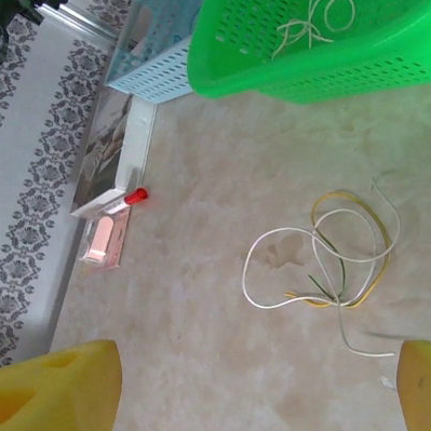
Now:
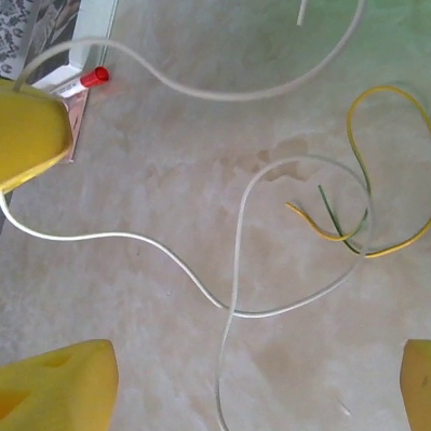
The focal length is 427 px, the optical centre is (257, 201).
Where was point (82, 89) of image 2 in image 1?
[125, 206]
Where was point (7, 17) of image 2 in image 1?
[61, 153]
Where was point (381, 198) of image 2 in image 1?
[356, 272]
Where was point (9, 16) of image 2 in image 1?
[62, 151]
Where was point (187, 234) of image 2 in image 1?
[218, 317]
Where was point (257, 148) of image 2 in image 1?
[267, 244]
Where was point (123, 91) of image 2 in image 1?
[159, 206]
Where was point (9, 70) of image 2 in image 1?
[61, 194]
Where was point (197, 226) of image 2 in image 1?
[225, 309]
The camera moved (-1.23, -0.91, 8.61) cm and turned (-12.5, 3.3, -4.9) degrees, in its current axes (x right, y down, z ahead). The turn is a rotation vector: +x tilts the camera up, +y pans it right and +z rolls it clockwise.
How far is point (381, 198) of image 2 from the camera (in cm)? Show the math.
Same point in image 1: (356, 272)
Lens distortion: small
Without the rotation = (356, 272) rotated by (12.5, -3.3, 4.9) degrees = (327, 185)
Parallax in x = 327 - 381 = -54 px
Pixels from centre = 327 - 257 = 70 px
Depth = (focal length * move right - pixels from centre * move ahead) / parallax = (427 * (-1.23) - 70 * 8.61) / (-54) = (-525.21 - 602.7) / (-54) = -1127.91 / (-54) = 20.9 cm
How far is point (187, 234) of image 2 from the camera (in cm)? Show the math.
Same point in image 1: (218, 317)
Lens distortion: small
Without the rotation = (218, 317) rotated by (12.5, -3.3, 4.9) degrees = (189, 217)
Parallax in y = 217 - 234 = -17 px
Pixels from centre = 217 - 201 = 16 px
Depth = (focal length * move down - pixels from centre * move ahead) / parallax = (427 * (-0.91) - 16 * 8.61) / (-17) = (-388.57 - 137.76) / (-17) = -526.33 / (-17) = 31.0 cm
